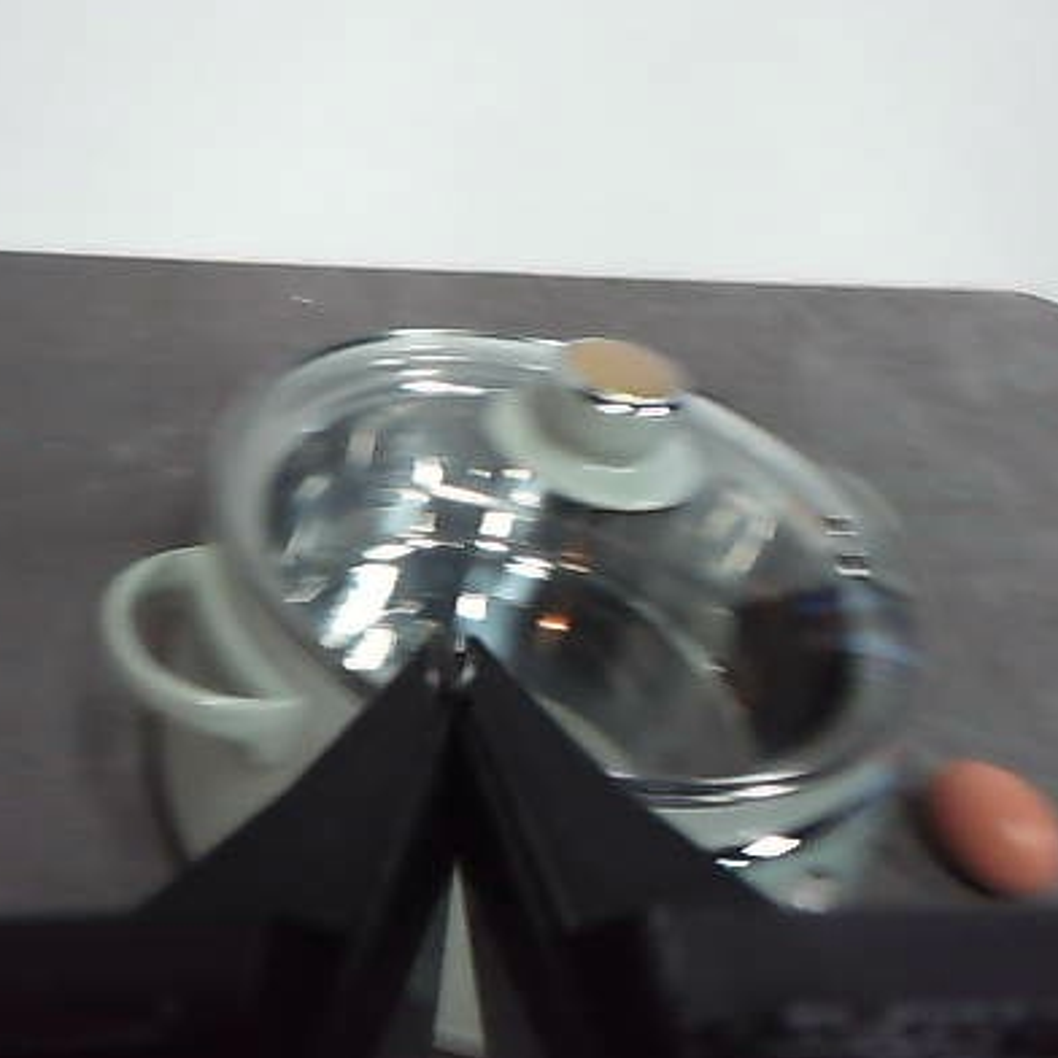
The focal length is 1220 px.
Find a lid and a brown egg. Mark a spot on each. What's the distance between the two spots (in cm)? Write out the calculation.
Lid: pixel (686, 589), depth: about 49.8 cm
Brown egg: pixel (999, 827), depth: about 48.4 cm
Gap in the image plane: about 15.0 cm
Depth gap = 49.8 - 48.4 = 1.4 cm
Distance = sqrt(gap in the image plane^2 + depth gap^2) = sqrt(15.0^2 + 1.4^2) = 15.1 cm
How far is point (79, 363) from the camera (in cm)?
66.7
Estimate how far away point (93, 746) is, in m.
0.45
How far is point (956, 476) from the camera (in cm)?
78.8
